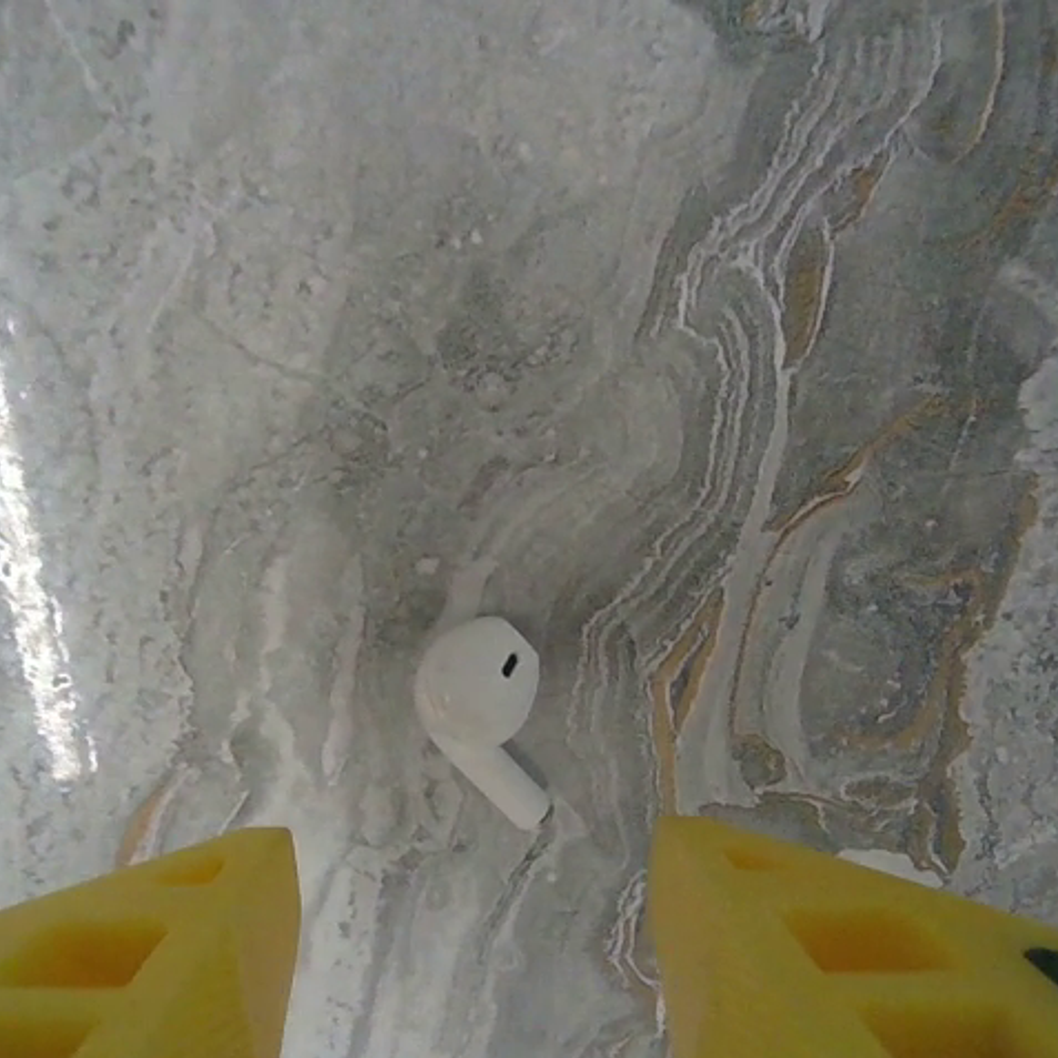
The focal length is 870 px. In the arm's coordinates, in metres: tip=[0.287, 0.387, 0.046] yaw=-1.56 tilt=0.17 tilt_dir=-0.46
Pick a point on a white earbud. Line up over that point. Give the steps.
White earbud: at (477, 677)
Where the gripper would land: (459, 748)
Error right in the picture ≈ 0.003 m
Error up in the picture ≈ 0.011 m
Picture right, in the arm's axes = (cos(yaw), sin(yaw)) = (cos(-1.56), sin(-1.56)) = (0.011, -1.000)
Picture up, in the arm's axes = (-sin(yaw), cos(yaw)) = (1.000, 0.011)
Move = error right × picture right + error up × picture up = 0.003 × (0.011, -1.000) + 0.011 × (1.000, 0.011) = (0.011, -0.003) m
Target = tip + move = (0.287, 0.387) + (0.011, -0.003) = (0.298, 0.384) m
Length of the move = √(0.011² + (-0.003)²) = 0.011 m
Lined up already (within 0.02 m)? 0.011 < 0.02, so yes
